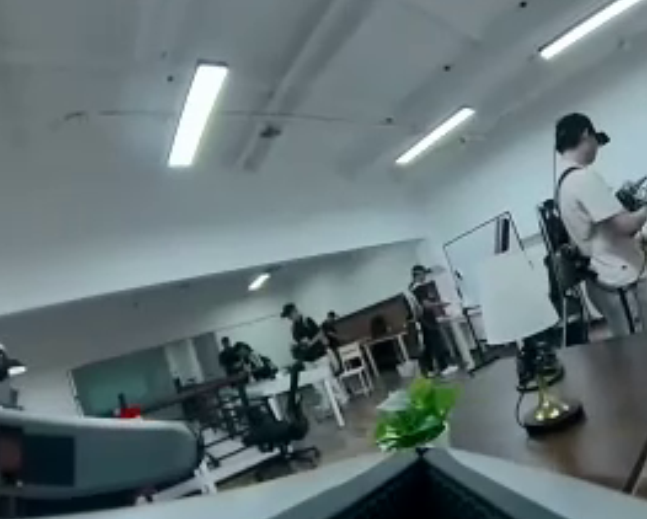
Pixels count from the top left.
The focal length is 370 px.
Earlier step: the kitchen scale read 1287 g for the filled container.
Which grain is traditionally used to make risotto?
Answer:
Rice
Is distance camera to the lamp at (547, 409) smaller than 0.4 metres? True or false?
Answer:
False.
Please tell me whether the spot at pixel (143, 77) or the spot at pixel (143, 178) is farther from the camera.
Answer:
The spot at pixel (143, 178).
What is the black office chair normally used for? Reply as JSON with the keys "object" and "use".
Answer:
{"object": "black office chair", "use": "sitting on, usually at a desk"}
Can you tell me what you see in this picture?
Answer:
A tilted view of a white-walled room with bright ceiling lights, several people standing around tables and chairs, and a lamp and a leafy green plant in the foreground.
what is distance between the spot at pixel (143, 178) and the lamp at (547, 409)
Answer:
~4.37 metres.
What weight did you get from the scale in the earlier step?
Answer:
1287 g
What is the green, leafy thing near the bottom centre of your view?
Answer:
A small plant
